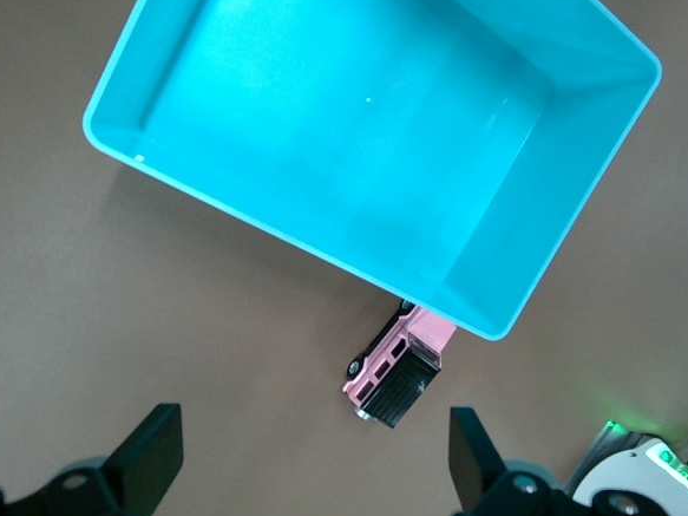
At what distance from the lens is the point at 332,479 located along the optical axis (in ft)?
1.54

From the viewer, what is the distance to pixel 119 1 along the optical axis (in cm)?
31.4

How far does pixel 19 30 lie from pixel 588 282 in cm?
53.9

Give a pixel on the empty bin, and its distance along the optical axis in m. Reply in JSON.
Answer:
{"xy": [322, 108], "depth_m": 0.366}

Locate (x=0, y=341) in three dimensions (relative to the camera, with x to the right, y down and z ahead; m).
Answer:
(-0.267, 0.065, 0.356)

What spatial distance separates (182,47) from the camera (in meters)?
0.33

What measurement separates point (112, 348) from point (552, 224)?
0.37 metres

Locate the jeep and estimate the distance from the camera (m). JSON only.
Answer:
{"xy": [400, 361], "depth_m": 0.402}

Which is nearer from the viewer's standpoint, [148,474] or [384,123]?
[148,474]

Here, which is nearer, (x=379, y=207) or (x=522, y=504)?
(x=522, y=504)

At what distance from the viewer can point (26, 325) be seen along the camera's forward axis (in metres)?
0.36

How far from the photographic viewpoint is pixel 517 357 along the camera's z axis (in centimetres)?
48.2

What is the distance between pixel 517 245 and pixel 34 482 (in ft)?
1.50

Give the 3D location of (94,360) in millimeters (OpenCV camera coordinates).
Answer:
(-205, 84, 377)

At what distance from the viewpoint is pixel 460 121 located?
39.8cm

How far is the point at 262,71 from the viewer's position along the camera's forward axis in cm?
34.8

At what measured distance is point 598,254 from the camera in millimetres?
472

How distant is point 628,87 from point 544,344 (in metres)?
0.26

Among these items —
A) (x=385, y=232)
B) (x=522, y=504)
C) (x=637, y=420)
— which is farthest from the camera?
(x=637, y=420)
